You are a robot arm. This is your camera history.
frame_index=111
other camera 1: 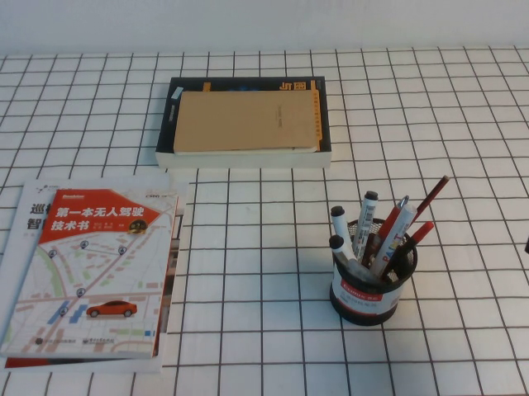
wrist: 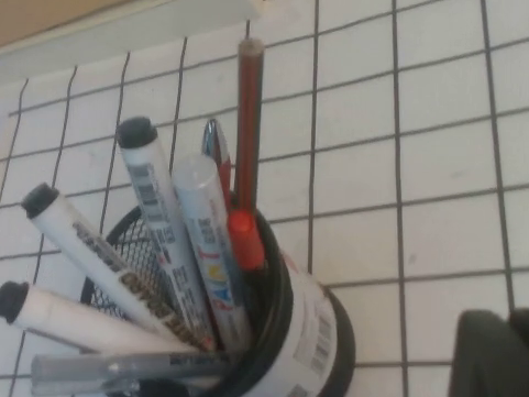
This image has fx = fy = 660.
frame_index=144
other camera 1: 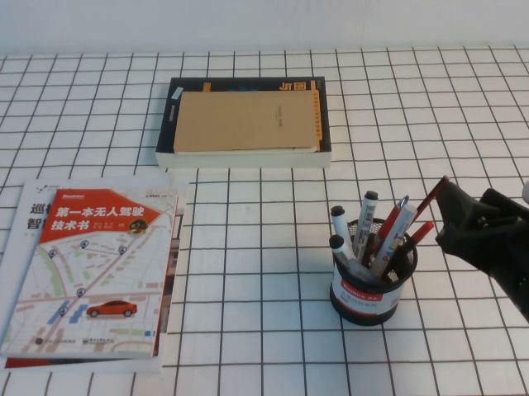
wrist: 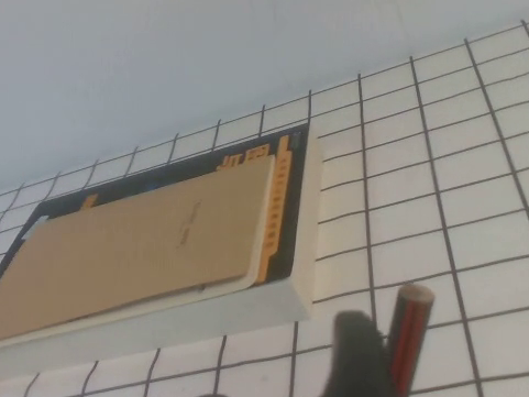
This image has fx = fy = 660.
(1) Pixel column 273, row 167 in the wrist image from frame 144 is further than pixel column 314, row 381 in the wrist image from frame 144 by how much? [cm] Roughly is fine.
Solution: By about 13 centimetres.
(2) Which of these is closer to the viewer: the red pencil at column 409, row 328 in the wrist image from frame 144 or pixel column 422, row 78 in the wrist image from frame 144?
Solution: I'd say the red pencil at column 409, row 328 in the wrist image from frame 144.
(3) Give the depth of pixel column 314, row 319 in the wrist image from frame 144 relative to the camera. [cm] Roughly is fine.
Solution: Roughly 40 centimetres from the viewpoint.
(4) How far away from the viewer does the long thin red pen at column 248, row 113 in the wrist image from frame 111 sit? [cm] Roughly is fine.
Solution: Close to 20 centimetres.
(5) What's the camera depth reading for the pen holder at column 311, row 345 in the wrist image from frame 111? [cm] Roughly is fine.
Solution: Approximately 27 centimetres.
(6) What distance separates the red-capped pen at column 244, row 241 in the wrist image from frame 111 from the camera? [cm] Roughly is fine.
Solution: I'd estimate 21 centimetres.
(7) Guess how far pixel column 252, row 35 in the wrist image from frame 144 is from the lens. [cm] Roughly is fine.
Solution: Roughly 62 centimetres.
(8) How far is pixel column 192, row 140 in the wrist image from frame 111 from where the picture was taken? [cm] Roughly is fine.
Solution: About 42 centimetres.
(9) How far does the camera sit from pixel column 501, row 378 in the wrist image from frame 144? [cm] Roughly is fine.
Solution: Looks like 32 centimetres.
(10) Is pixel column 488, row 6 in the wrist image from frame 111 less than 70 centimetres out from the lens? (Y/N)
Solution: Y
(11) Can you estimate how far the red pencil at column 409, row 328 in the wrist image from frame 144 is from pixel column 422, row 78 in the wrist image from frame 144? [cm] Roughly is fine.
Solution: They're about 47 centimetres apart.
